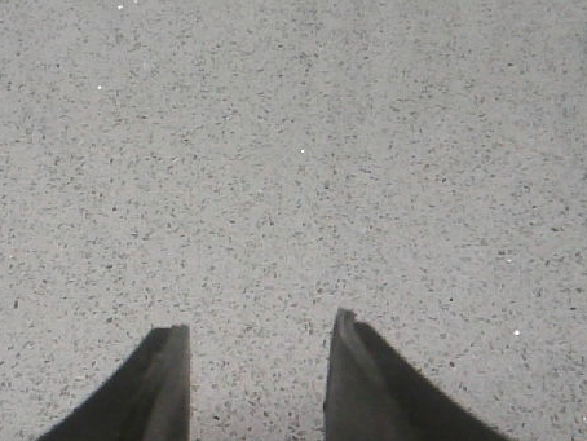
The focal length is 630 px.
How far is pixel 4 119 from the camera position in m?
0.375

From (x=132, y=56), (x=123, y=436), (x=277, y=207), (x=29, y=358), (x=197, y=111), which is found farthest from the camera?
(x=132, y=56)

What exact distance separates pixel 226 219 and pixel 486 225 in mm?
135

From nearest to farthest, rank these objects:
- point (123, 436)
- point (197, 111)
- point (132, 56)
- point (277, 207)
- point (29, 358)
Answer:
point (123, 436)
point (29, 358)
point (277, 207)
point (197, 111)
point (132, 56)

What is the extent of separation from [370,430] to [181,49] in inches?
13.97

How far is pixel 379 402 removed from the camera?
9.1cm

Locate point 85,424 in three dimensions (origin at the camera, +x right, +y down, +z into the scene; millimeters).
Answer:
(-27, 26, 80)

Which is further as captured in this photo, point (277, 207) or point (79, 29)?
point (79, 29)

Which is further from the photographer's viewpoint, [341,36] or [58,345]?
[341,36]

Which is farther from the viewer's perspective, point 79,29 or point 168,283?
point 79,29

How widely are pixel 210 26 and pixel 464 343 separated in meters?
0.260

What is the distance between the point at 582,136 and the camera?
36.7 centimetres

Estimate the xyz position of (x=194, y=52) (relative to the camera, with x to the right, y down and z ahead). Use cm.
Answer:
(-6.4, -10.9, 40.7)

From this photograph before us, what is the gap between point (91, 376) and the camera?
28.8cm

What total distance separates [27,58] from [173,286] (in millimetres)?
200

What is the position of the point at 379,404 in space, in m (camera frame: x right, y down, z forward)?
(0.012, 0.026, 0.091)

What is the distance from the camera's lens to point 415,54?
0.404m

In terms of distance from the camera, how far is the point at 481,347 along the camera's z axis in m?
0.298

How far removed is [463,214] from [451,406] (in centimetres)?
26.1

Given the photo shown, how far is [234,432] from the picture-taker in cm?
27.6

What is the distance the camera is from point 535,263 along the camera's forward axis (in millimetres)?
322

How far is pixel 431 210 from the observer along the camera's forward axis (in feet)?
1.113

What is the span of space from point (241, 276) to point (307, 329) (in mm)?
43
